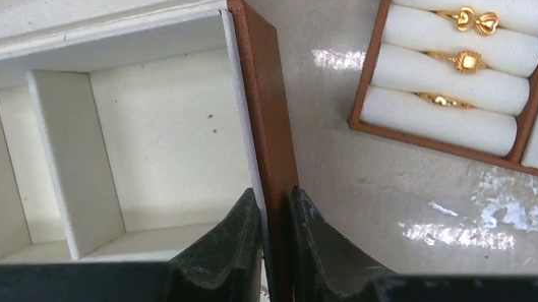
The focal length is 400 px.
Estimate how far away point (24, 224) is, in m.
0.200
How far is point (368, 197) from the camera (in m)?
0.177
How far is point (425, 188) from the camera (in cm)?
17.3
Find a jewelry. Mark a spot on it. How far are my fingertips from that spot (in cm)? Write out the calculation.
Where the fingertips would meet: at (276, 197), depth: about 14.9 cm
Jewelry: at (486, 23), depth: about 13.9 cm
Forward = object depth - fingertip depth = 13.9 - 14.9 = -1.0 cm
Right of the fingertips: about 7.4 cm
Down from the fingertips: about -6.2 cm
Total distance = sqrt(forward^2 + right^2 + down^2) = sqrt((-1.0)^2 + 7.4^2 + (-6.2)^2) = 9.7 cm
